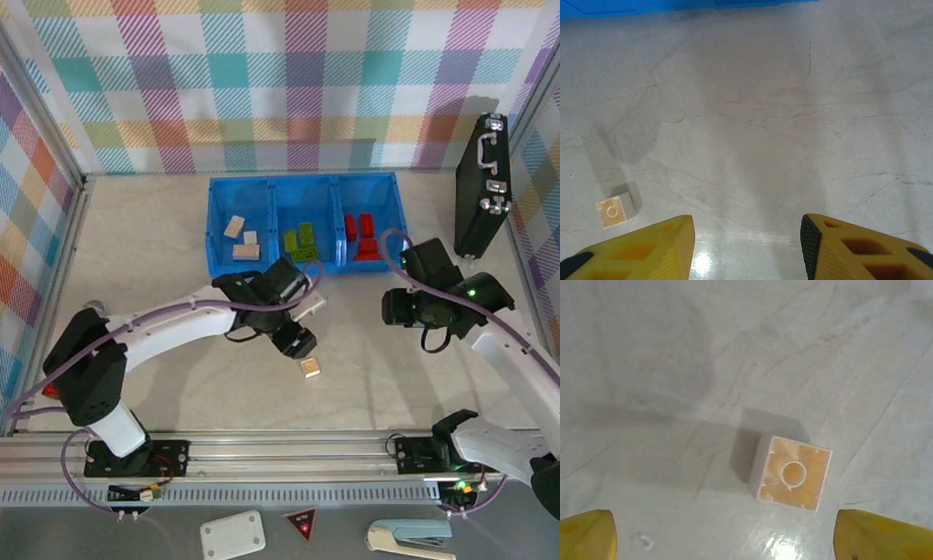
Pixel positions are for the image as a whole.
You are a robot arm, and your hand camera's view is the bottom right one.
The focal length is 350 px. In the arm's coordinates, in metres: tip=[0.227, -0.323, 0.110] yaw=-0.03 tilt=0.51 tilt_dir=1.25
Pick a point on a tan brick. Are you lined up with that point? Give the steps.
Tan brick: at (790, 473)
Where the gripper would land: (695, 470)
Error right in the image ≈ 0.043 m
Error up in the image ≈ 0.001 m
Image right, in the arm's axes = (cos(yaw), sin(yaw)) = (cos(-0.03), sin(-0.03)) = (1.000, -0.030)
Image up, in the arm's axes = (-sin(yaw), cos(yaw)) = (0.030, 1.000)
Move = error right × image right + error up × image up = 0.043 × (1.000, -0.030) + 0.001 × (0.030, 1.000) = (0.043, 0.000) m
Goal = tip + move = (0.227, -0.323) + (0.043, 0.000) = (0.270, -0.323) m
Length of the move = √(0.043² + 0.000²) = 0.043 m
Lined up (within 0.02 m)? 0.043 ≥ 0.02, so no
